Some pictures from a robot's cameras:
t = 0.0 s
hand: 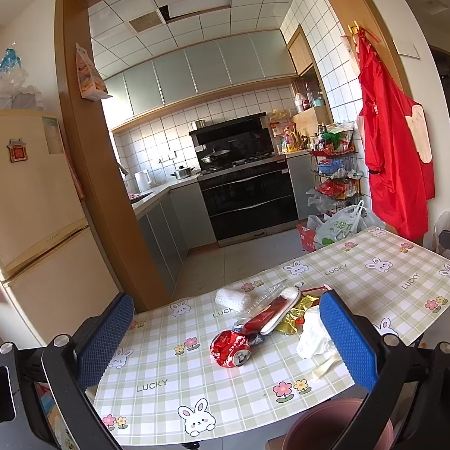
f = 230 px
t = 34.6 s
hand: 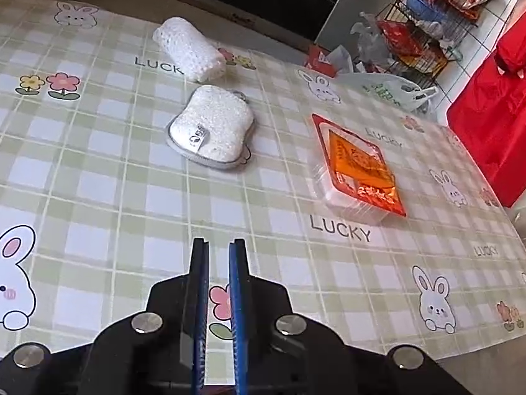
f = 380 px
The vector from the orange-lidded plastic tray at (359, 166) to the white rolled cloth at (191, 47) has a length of 28.0 cm.
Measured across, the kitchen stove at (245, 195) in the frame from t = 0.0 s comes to 89.8 cm.
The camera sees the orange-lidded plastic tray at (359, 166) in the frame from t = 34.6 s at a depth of 44.2 cm.
